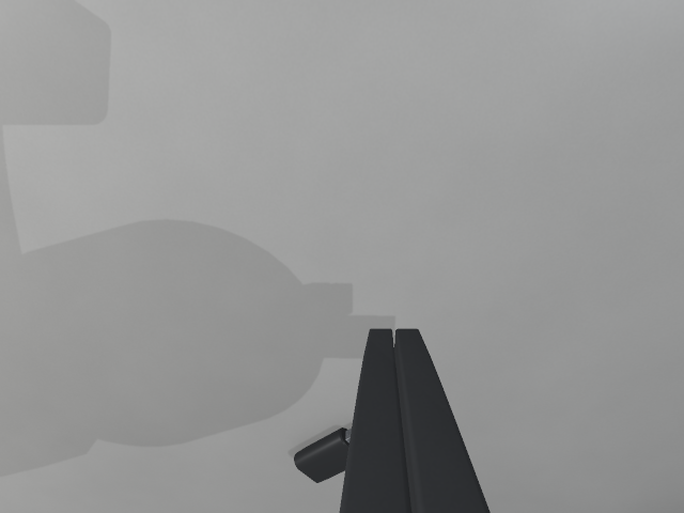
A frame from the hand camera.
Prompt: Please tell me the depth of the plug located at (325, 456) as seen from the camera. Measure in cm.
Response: 17.9 centimeters

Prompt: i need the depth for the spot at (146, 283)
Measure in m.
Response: 0.151 meters

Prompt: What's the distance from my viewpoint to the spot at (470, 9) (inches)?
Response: 4.2 inches

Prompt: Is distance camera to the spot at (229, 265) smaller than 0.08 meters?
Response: no

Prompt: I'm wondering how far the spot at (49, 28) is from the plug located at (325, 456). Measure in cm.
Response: 16.7 centimeters

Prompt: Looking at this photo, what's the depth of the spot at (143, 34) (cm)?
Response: 11.3 centimeters

